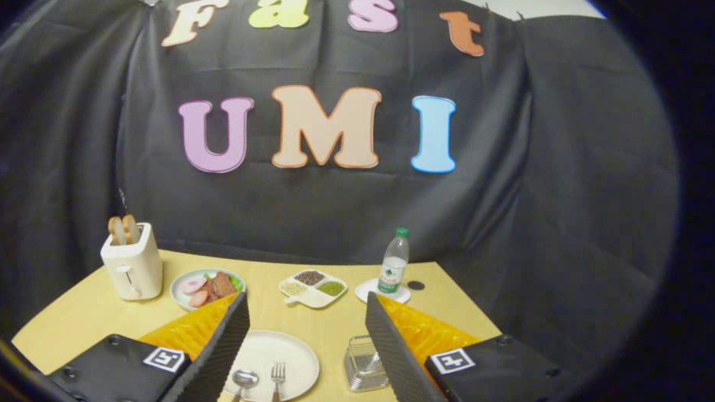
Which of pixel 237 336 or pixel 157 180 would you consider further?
pixel 157 180

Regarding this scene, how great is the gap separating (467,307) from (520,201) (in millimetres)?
634

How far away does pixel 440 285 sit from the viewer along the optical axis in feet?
2.398

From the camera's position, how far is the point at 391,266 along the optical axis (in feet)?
2.012

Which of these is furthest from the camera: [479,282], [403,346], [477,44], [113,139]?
[479,282]

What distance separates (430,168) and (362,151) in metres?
0.252

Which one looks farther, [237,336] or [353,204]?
[353,204]

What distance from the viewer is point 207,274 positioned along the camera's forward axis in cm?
58.7

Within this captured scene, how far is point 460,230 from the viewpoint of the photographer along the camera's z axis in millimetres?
939

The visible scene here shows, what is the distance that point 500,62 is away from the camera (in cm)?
80.2

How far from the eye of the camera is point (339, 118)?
77.8 cm

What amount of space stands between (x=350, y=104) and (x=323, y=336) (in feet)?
2.494

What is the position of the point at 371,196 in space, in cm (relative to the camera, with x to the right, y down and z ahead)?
(4.9, -1.8, 86.1)

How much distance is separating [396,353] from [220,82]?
3.080 ft

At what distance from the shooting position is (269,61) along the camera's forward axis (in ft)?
2.277

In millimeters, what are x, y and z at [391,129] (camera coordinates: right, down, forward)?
(120, -273, 813)

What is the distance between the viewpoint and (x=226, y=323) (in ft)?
0.300

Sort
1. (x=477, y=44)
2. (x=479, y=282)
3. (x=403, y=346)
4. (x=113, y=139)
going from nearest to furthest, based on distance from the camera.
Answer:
1. (x=403, y=346)
2. (x=113, y=139)
3. (x=477, y=44)
4. (x=479, y=282)

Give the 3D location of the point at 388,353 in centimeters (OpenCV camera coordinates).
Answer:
(1.8, 8.0, 9.6)

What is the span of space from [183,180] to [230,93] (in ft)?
1.290

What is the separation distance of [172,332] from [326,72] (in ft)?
2.838

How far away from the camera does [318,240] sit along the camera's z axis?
0.877 m

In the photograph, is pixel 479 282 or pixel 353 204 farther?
pixel 479 282
